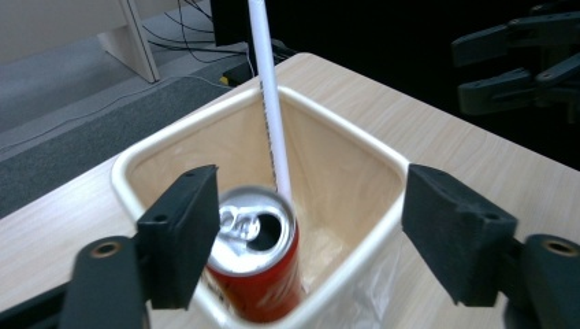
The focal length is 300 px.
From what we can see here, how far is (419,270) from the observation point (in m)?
0.306

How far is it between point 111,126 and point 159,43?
854mm

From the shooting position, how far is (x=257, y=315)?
6.75 inches

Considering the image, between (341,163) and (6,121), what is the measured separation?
1871 mm

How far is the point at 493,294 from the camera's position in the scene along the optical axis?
0.232ft

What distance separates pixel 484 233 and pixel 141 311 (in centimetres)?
7.1

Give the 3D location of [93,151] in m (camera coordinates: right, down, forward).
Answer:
(-0.872, -0.059, 1.310)

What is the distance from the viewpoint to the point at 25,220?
1.088 feet

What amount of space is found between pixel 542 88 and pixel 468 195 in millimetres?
168

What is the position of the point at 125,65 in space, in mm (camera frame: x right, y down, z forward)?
(-1008, -608, 1803)

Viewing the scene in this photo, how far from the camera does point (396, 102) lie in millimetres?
495

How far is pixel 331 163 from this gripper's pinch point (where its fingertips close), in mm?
152

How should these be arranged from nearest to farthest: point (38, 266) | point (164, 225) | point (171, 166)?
point (164, 225)
point (171, 166)
point (38, 266)

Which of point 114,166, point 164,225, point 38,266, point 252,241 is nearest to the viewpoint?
point 164,225

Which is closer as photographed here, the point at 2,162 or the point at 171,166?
the point at 171,166

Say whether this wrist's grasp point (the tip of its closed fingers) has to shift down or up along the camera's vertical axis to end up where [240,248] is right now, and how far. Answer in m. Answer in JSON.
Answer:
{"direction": "down", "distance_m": 0.036}

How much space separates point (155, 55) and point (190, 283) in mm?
2118

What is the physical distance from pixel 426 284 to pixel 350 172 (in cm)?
15.1

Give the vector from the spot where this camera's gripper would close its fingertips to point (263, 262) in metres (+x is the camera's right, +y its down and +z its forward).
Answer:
(-0.023, 0.042, 0.037)

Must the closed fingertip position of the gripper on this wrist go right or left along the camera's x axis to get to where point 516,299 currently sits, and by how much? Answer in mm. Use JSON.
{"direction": "right", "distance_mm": 39}

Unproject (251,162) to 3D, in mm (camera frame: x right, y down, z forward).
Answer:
(-38, -2, 291)

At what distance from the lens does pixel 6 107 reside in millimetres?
1515

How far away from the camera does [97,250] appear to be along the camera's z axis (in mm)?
64

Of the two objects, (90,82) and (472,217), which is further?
(90,82)

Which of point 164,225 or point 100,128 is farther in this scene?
point 100,128

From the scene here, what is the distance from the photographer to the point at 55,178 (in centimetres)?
120.1

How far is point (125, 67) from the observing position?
178.2 centimetres
